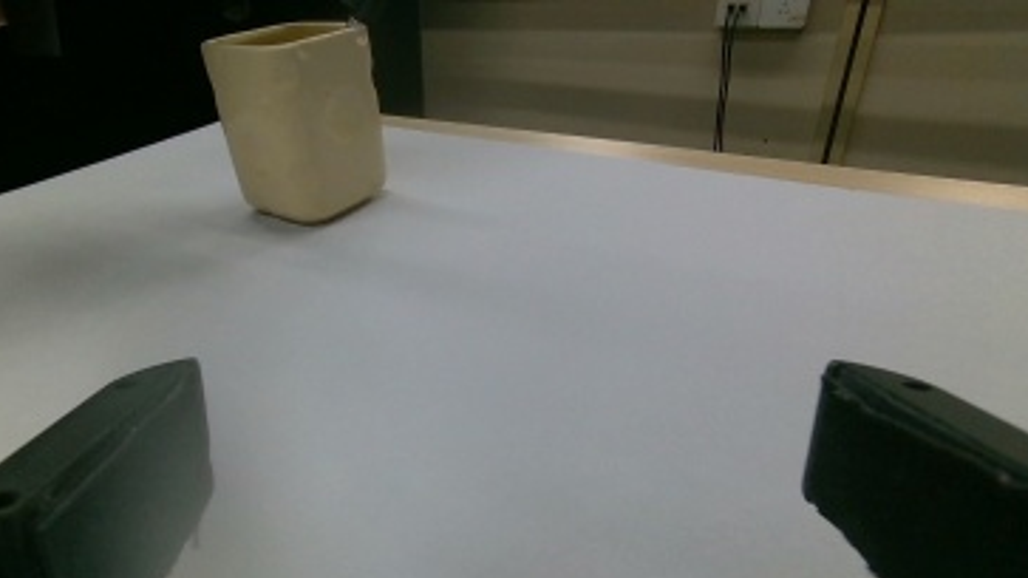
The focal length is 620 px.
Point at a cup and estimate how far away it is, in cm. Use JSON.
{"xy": [290, 69], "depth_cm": 34.0}
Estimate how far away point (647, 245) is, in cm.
33.4
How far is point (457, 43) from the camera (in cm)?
162.3
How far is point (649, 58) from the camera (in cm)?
138.9
